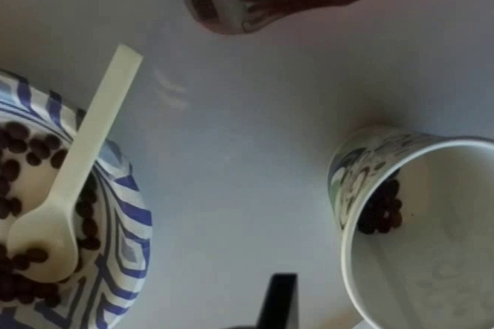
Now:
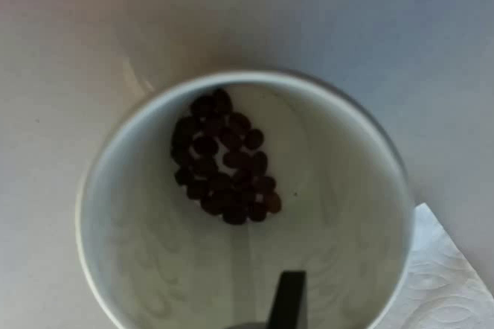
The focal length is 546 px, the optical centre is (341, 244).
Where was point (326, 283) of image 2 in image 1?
[462, 284]
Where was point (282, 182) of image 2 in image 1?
[405, 204]
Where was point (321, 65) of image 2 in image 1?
[446, 118]
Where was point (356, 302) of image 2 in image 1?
[493, 299]
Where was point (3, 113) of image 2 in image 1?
[208, 132]
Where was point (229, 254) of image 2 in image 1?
[370, 257]
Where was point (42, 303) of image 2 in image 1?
[202, 281]
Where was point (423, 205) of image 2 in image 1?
out of view
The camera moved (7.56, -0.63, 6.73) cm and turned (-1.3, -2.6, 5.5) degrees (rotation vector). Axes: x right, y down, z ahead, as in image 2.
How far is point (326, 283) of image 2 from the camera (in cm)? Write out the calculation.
In image 1: (462, 284)
Lens distortion: small
Corrected for the turn = (462, 284) rotated by (1.3, 2.6, -5.5) degrees = (491, 259)
Parallax in x = 491 - 326 = 165 px
Pixels from centre = 491 - 341 = 150 px
Depth = (focal length * move right - pixels from centre * move ahead) / parallax = (546 * 7.56 - 150 * 6.73) / 165 = (4127.76 - 1009.5) / 165 = 3118.26 / 165 = 18.9 cm
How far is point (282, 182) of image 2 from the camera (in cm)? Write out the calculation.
In image 1: (405, 204)
Lens distortion: small
Corrected for the turn = (405, 204) rotated by (1.3, 2.6, -5.5) degrees = (426, 184)
Parallax in x = 426 - 282 = 144 px
Pixels from centre = 426 - 341 = 85 px
Depth = (focal length * move right - pixels from centre * move ahead) / parallax = (546 * 7.56 - 85 * 6.73) / 144 = (4127.76 - 572.05) / 144 = 3555.71 / 144 = 24.7 cm
